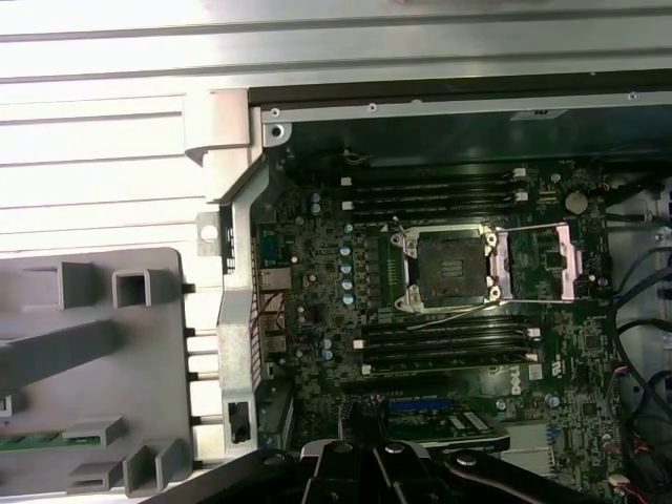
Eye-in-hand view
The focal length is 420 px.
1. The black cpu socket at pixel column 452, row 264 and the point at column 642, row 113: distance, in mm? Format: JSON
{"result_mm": 170}
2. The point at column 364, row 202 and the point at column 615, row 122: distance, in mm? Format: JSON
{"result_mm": 185}
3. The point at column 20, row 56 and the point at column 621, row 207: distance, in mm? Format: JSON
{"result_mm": 575}
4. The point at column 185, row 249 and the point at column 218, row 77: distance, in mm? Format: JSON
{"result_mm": 162}
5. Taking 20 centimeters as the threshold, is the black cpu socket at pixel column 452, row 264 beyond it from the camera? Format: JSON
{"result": true}
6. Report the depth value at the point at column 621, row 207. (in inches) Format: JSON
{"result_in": 15.1}
